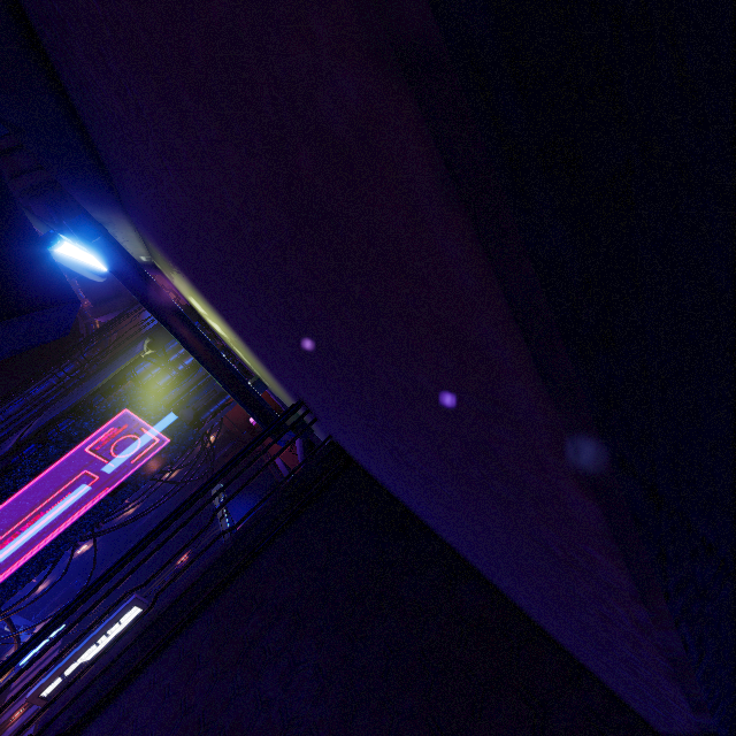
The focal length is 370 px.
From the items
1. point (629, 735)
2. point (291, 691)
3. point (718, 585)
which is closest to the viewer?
point (718, 585)

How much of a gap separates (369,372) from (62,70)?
2.03m

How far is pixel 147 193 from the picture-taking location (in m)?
2.39

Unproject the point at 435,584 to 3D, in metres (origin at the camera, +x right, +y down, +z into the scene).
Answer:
(0.61, 1.97, 3.35)

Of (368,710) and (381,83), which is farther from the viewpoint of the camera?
(368,710)

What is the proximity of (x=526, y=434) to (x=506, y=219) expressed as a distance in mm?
454

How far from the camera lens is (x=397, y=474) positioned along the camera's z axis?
2.73 meters

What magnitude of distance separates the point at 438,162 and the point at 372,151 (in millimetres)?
120

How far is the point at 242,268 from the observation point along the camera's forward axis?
1755 millimetres

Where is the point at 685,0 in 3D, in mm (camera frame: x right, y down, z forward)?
(457, -528, 529)

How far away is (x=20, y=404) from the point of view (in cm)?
3372

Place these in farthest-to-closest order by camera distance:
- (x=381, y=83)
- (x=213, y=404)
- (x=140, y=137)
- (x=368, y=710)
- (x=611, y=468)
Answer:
(x=213, y=404), (x=368, y=710), (x=140, y=137), (x=611, y=468), (x=381, y=83)

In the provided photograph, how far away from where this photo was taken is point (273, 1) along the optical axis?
45cm

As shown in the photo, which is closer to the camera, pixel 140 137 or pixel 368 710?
pixel 140 137

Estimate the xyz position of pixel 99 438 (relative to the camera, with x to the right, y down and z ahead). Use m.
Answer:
(-11.02, 2.90, 15.10)

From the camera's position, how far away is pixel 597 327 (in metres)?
0.56

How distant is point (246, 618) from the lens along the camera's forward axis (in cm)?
426

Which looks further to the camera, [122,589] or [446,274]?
[122,589]

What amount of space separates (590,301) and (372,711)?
362 cm

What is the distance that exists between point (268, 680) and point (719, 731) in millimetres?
3565

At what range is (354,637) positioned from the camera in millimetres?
3383

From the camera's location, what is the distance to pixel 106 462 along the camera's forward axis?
15.6 metres

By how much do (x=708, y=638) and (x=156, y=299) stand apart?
23.7ft
